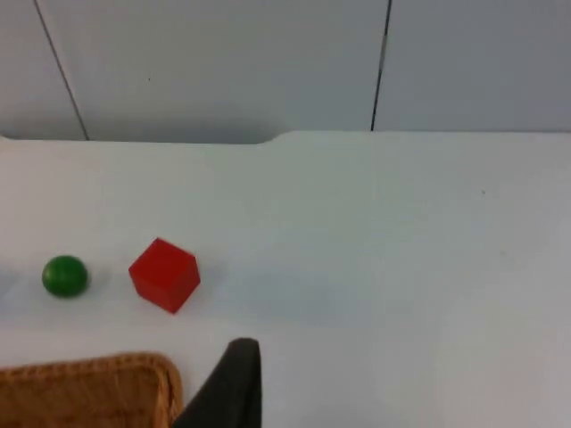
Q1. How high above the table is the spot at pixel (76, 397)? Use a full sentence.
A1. Relative to the table, the height of the spot at pixel (76, 397) is 3.4 cm.

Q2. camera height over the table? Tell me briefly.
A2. The lens's height over the table is 48.1 cm.

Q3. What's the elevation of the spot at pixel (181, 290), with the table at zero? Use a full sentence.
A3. Measured up from the table, the spot at pixel (181, 290) is at 2.2 cm.

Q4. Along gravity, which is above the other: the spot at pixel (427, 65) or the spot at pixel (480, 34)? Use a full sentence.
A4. Of the spot at pixel (427, 65) and the spot at pixel (480, 34), the spot at pixel (480, 34) is higher.

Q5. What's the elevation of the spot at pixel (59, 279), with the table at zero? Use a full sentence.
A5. Measured up from the table, the spot at pixel (59, 279) is at 3.4 cm.

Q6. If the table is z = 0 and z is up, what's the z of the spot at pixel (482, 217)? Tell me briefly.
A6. The spot at pixel (482, 217) is 0.0 cm above the table.

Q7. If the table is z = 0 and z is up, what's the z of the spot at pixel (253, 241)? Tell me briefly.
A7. The spot at pixel (253, 241) is 0.0 cm above the table.

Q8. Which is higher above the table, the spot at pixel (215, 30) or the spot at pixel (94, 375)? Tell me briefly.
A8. The one that's higher is the spot at pixel (215, 30).

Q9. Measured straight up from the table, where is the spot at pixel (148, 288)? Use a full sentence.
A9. Relative to the table, the height of the spot at pixel (148, 288) is 3.1 cm.

